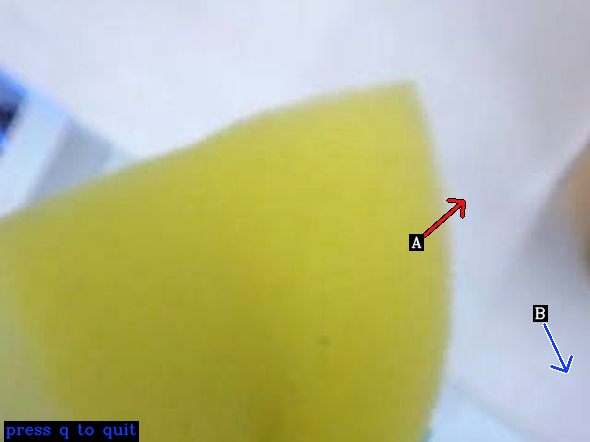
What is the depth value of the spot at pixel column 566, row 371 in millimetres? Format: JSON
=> {"answer_mm": 197}
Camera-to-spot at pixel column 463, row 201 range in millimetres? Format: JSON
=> {"answer_mm": 194}
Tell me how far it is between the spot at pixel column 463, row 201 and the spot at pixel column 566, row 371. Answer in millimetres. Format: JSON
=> {"answer_mm": 48}
